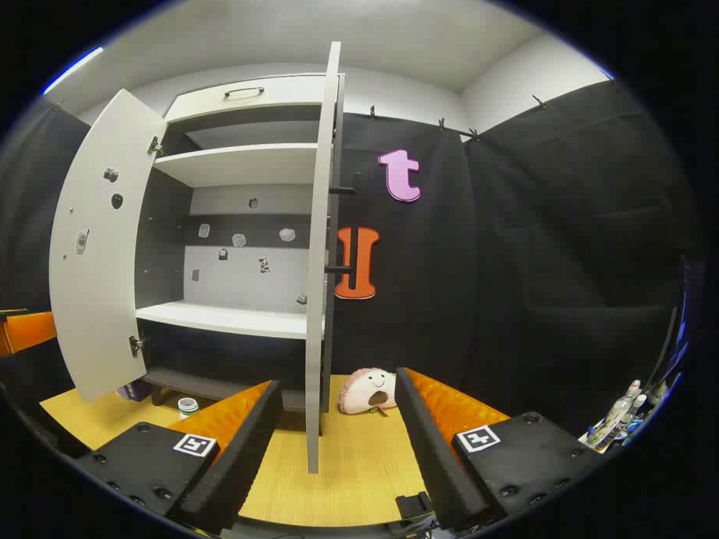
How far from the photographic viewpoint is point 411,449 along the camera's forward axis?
1.585 ft

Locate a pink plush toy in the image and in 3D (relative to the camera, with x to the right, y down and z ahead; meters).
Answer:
[369,392], at (0.038, 0.414, 0.657)

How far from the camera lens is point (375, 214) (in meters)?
0.986

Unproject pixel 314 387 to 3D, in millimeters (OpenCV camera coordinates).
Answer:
(-44, 139, 226)

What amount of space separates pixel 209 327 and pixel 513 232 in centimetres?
111.6

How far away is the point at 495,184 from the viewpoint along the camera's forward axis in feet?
3.201

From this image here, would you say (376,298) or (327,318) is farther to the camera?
(376,298)

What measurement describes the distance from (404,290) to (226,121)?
3.052 ft

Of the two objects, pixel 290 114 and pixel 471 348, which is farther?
pixel 471 348

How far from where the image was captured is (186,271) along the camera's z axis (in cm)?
67.1

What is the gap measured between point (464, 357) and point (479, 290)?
0.351m

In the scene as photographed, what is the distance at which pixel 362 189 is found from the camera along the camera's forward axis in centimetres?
98.6

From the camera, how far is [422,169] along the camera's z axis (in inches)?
41.22

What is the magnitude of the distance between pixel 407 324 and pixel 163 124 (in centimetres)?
118.8

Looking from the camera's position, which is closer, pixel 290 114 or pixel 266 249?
pixel 290 114

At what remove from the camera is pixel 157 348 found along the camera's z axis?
1.698ft

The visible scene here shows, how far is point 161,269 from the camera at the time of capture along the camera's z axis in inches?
21.76

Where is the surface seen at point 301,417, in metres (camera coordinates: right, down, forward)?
(-0.158, 0.491, 0.590)
